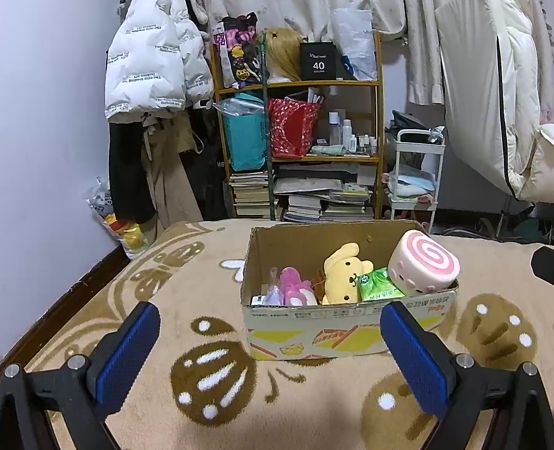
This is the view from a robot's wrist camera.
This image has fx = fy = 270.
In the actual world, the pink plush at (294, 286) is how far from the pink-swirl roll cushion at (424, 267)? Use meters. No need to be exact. about 0.17 meters
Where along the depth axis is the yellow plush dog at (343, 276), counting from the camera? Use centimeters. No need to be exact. about 34 centimeters
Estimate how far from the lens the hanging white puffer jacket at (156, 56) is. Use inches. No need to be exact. about 28 inches
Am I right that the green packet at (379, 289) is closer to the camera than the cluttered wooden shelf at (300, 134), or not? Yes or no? yes
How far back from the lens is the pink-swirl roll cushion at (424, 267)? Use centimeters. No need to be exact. about 25 centimeters
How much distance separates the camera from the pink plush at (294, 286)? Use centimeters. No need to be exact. about 35 centimeters
